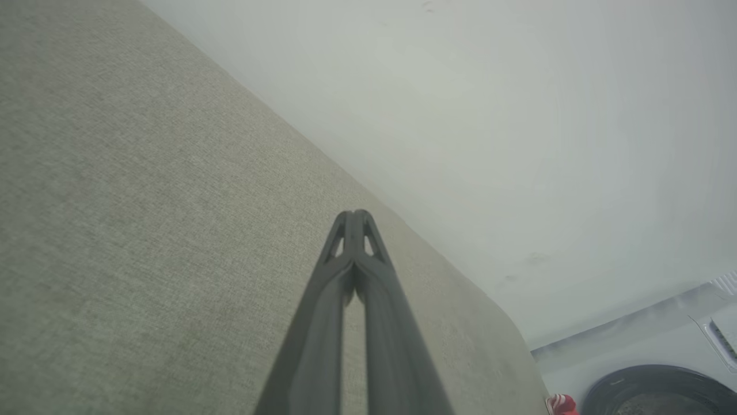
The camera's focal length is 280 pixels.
### how far away is the point at column 609, row 393 from the point at column 78, row 42
Report lengths in inches. Reply in plain English.
The straight-line distance between the point at column 78, row 42 and the point at column 609, row 393 is 63.3in.

### i need the depth for the point at column 239, row 180
Report lengths in inches. Reply in plain English.
From where the picture was taken, the point at column 239, row 180 is about 9.6in away.

### Would the point at column 609, row 393 be more than 100in from the camera in this shot? (yes/no)
no

### Which is nearest the camera out of the point at column 56, row 187 and the point at column 550, row 314? Reply in plain English.
Between the point at column 56, row 187 and the point at column 550, row 314, the one closer to the camera is the point at column 56, row 187.

### Looking at this photo, what's the depth of the point at column 102, row 261 in inches? Reply in plain English.
In camera coordinates, the point at column 102, row 261 has a depth of 5.6in.

### How far apart, point to point, are the point at column 297, row 184 and the point at column 56, row 187 in inches? Reply in plain English.
From the point at column 297, row 184 to the point at column 56, row 187 it is 7.4in.

### Give me the direct distance from the point at column 102, row 261 to the point at column 239, row 180. Report lengths in inches. Reply in plain English.
The distance separating the point at column 102, row 261 and the point at column 239, row 180 is roughly 4.6in.

